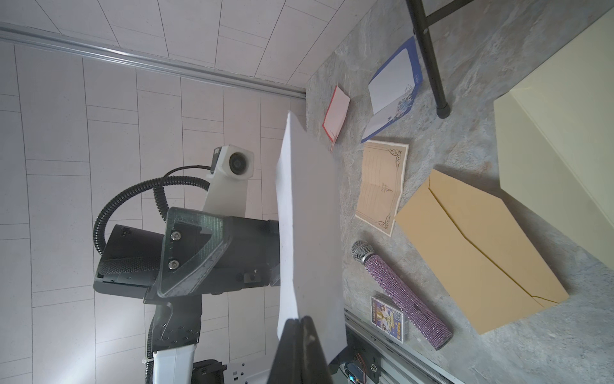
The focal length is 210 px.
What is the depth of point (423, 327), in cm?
37.6
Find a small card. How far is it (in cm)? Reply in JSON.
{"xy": [384, 156], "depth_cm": 47.5}
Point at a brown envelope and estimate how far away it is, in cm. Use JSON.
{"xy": [459, 226], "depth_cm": 35.1}
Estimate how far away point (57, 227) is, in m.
0.609
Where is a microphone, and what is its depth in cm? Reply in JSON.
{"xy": [436, 332], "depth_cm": 36.1}
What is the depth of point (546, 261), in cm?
26.3
